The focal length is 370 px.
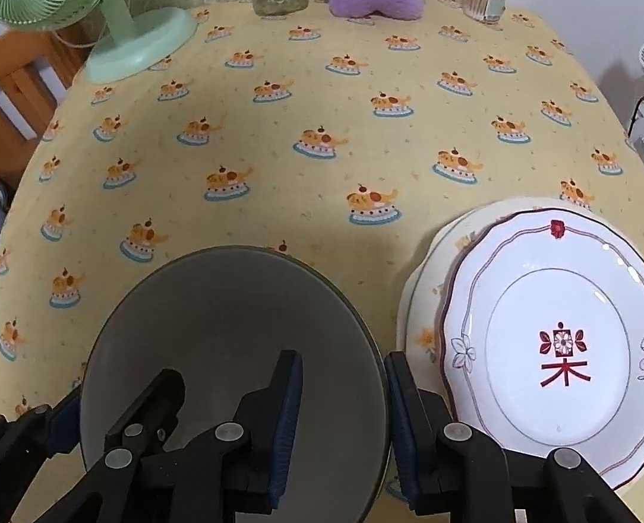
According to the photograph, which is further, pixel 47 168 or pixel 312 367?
pixel 47 168

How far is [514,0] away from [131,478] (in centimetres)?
68.6

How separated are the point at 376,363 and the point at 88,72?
525 millimetres

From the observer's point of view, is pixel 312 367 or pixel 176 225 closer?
pixel 312 367

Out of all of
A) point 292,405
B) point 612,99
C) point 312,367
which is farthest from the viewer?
point 612,99

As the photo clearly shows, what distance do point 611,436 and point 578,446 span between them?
24 mm

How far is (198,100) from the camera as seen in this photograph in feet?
1.091

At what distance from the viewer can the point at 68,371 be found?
0.727ft

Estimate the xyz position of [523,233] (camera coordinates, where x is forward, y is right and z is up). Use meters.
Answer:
(0.195, 0.120, 0.018)

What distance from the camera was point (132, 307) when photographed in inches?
5.48

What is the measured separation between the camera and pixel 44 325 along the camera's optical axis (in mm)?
238

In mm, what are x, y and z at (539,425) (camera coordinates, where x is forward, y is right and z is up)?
(166, 123, -94)

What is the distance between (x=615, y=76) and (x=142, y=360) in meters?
0.892

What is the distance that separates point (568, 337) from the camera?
18.8 cm

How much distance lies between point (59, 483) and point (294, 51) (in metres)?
0.463

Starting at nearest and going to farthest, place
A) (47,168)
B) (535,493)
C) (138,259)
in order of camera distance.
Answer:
(535,493), (138,259), (47,168)

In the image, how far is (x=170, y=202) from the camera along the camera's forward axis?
27.8 centimetres

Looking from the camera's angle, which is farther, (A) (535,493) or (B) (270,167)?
(B) (270,167)

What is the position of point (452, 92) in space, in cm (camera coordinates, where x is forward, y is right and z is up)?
(31.8, 12.7, 16.8)

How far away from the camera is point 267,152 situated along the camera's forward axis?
0.961 ft

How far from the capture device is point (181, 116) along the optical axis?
1.064 feet

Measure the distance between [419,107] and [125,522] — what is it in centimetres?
34.8

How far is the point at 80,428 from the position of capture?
0.373 feet
